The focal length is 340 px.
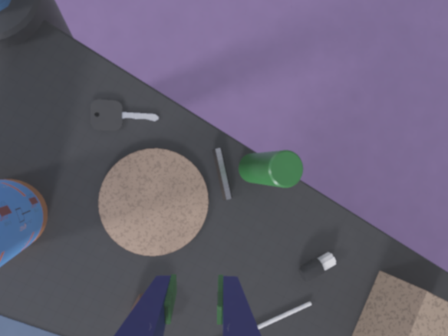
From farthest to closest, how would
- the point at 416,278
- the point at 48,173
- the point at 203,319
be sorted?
1. the point at 416,278
2. the point at 203,319
3. the point at 48,173

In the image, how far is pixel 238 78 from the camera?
3.838 feet

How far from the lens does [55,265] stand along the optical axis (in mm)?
283

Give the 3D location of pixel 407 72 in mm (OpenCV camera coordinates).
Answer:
(721, -377, 1341)

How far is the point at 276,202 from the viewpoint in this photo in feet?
1.088

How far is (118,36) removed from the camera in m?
1.073

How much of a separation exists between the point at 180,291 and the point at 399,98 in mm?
1312

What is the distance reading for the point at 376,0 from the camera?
1302 millimetres

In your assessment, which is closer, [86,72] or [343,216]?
[86,72]

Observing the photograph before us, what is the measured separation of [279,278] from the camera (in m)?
0.333

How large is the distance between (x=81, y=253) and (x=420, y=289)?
30.2 cm

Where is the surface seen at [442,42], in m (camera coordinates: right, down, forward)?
(0.885, -0.506, 1.382)

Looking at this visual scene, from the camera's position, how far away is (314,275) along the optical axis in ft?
1.070

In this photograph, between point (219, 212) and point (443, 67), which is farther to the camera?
point (443, 67)

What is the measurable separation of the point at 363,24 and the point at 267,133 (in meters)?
0.569

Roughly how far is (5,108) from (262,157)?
20.7cm

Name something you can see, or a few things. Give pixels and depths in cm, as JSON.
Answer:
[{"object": "coaster", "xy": [152, 202], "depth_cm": 29.9}, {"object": "box", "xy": [413, 324], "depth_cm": 29.8}, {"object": "key", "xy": [113, 115], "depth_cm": 29.1}, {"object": "cylinder", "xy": [272, 168], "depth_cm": 24.7}]

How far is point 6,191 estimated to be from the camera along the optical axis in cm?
22.4
